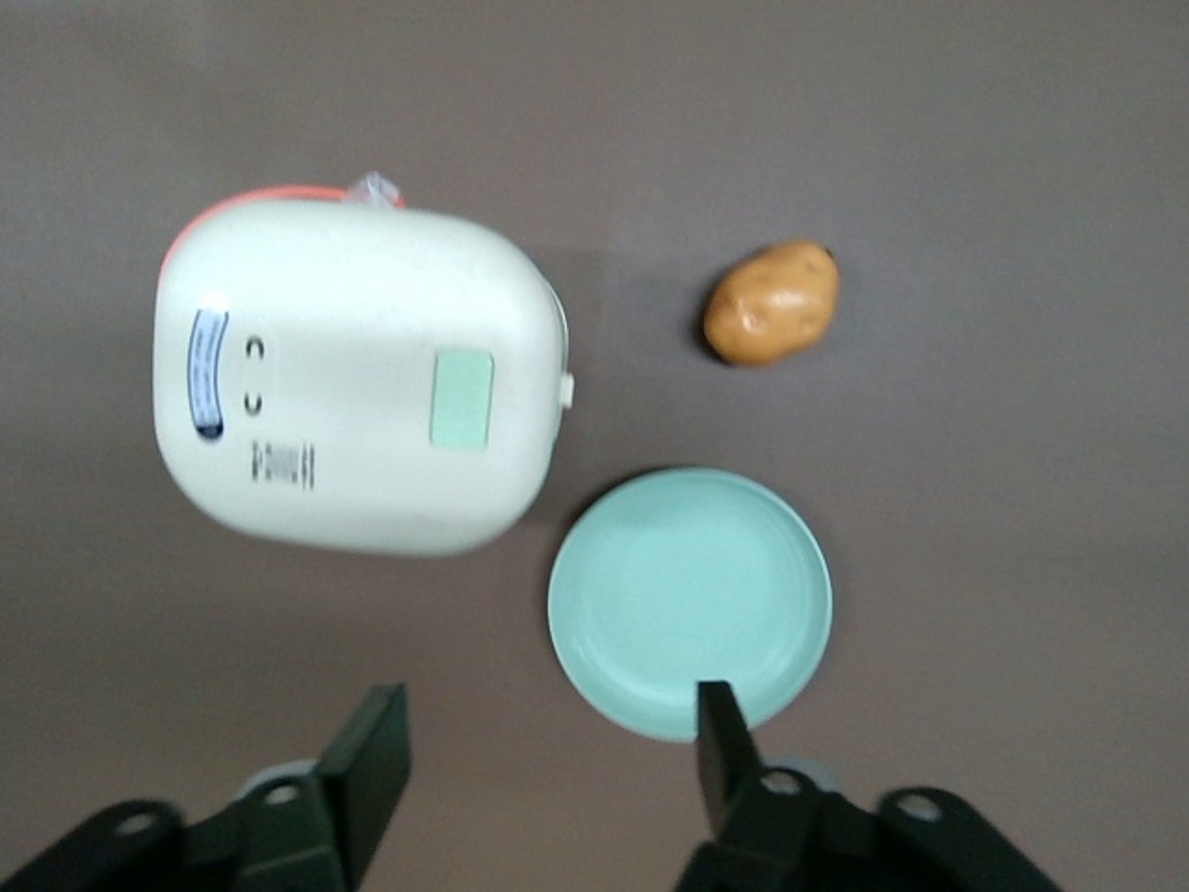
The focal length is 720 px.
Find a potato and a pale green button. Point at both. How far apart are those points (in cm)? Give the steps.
Potato: at (770, 311), depth ≈ 43.8 cm
Pale green button: at (459, 417), depth ≈ 31.9 cm
Gap in the image plane ≈ 18.0 cm
Depth gap = 43.8 − 31.9 = 11.9 cm
Total distance = √(gap in the image plane² + depth gap²) = √(18.0² + 11.9²) = 21.6 cm
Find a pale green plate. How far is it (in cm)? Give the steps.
Pixel: (692, 577)
Opposite edges: (550, 631), (826, 573)
Size in the image = √((826 − 550)² + (631 − 573)²) = 282 px
Physical size ≈ 19.9 cm
Depth = focal length × physical size / size in the image = 720 × 19.9 / 282 = 50.8 cm
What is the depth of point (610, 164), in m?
0.480
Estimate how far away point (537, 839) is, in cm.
55.3
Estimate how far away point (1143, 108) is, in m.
0.468
